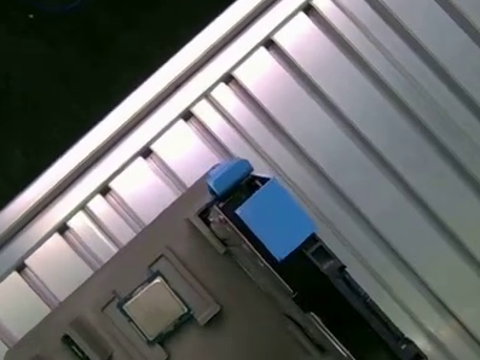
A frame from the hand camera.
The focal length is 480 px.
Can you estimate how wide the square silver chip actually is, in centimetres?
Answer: 3.4 centimeters
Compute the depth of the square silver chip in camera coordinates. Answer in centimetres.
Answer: 31.3 centimeters
